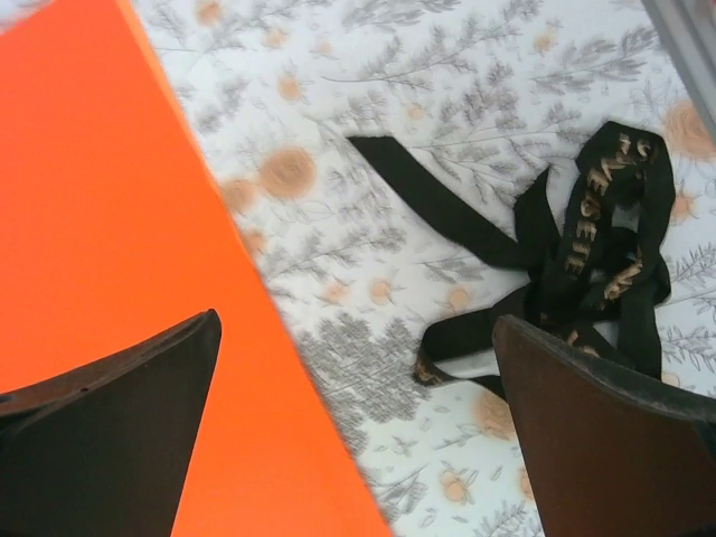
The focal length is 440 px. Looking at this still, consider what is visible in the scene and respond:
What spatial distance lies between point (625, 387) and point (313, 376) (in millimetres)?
205

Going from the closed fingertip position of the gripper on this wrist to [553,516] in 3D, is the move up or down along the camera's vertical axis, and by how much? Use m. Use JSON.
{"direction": "down", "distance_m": 0.041}

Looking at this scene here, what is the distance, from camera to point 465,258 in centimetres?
26.9

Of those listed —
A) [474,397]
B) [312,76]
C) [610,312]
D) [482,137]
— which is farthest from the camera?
[312,76]

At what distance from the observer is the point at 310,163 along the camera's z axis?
0.30 metres

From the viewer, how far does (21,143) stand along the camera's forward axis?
13.62 inches

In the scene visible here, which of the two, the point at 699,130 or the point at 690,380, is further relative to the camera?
the point at 699,130

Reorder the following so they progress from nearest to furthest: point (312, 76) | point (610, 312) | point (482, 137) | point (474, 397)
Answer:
point (610, 312) < point (474, 397) < point (482, 137) < point (312, 76)

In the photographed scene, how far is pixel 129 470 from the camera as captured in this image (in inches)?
3.66

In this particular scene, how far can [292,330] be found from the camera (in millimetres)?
277

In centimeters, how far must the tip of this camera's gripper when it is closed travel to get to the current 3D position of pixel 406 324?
12.1

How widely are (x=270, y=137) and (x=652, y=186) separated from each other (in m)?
0.24

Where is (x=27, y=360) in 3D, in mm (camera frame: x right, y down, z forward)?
(-231, 65, 302)

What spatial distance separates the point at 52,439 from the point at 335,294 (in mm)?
210

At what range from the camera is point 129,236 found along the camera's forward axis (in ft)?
1.02

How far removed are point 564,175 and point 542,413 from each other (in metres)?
0.20

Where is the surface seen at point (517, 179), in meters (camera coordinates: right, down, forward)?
(0.099, -0.055, 0.275)

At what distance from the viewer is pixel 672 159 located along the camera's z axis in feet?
0.86

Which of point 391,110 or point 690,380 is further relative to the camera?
point 391,110

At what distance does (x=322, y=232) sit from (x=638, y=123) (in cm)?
20.9

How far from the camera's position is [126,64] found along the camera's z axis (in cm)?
34.7

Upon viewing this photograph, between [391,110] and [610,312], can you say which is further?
[391,110]

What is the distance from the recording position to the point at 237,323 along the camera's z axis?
0.929ft

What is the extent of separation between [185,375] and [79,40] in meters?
0.37

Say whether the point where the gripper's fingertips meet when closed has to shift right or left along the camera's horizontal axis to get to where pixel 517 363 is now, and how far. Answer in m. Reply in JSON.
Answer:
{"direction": "right", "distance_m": 0.048}

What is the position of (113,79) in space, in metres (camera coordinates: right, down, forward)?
(-0.196, -0.148, 0.345)

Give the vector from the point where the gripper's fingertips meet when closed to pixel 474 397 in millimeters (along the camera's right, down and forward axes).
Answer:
(67, 55, 101)
